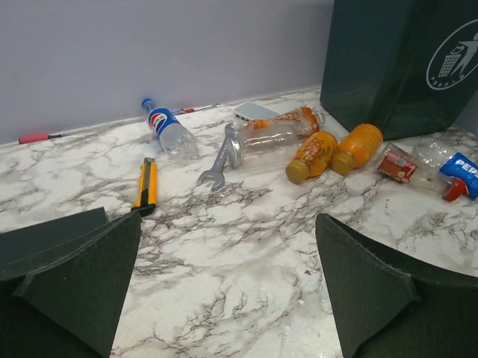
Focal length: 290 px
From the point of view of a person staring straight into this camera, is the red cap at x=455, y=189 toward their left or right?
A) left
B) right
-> A
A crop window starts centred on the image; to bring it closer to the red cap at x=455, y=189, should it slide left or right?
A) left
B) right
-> B
